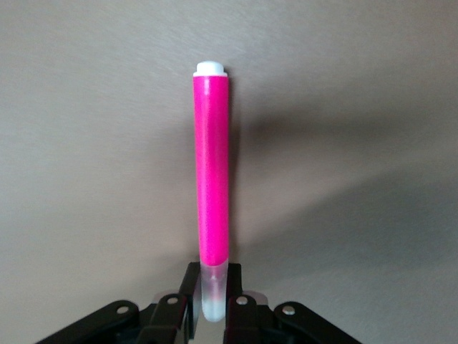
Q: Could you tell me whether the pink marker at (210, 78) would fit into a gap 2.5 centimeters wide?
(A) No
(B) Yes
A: B
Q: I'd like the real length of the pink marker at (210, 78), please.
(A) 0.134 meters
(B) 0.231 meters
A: A
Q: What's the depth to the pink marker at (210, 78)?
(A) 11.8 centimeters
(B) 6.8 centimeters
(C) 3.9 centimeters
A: A
